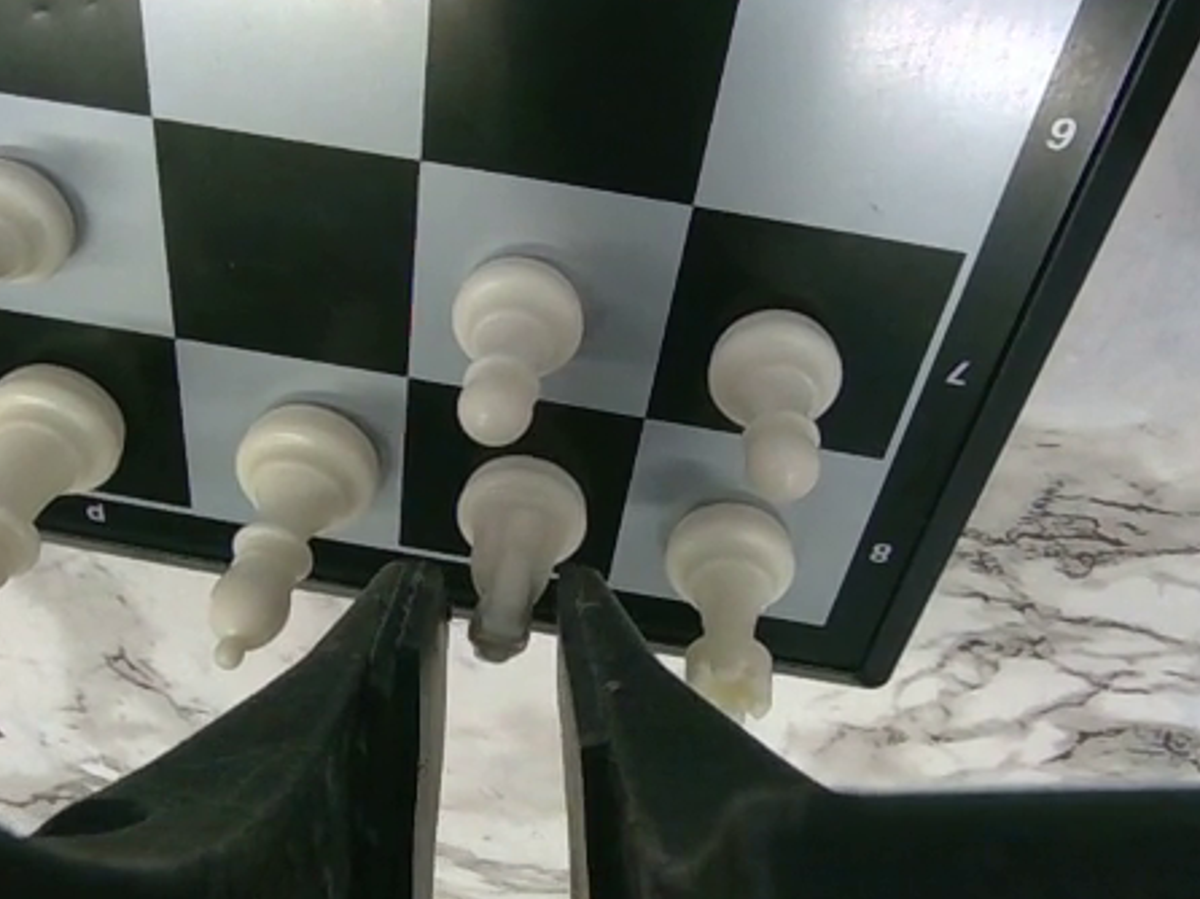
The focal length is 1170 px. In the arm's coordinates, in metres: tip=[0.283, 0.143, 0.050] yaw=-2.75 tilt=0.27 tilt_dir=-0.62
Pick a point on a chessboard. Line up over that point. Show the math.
Chessboard: at (735, 44)
Where the gripper would land: (501, 572)
Error right in the image ≈ 0.024 m
Error up in the image ≈ 0.065 m
Image right, in the arm's axes = (cos(yaw), sin(yaw)) = (cos(-2.75), sin(-2.75)) = (-0.924, -0.382)
Image up, in the arm's axes = (-sin(yaw), cos(yaw)) = (0.382, -0.924)
Move = error right · image right + error up · image up = 0.024 · (-0.924, -0.382) + 0.065 · (0.382, -0.924) = (0.003, -0.069) m
Target = tip + move = (0.283, 0.143) + (0.003, -0.069) = (0.286, 0.074) m
Length of the move = √(0.003² + (-0.069)²) = 0.069 m
Lined up already (within 0.02 m)? 0.069 ≥ 0.02, so no
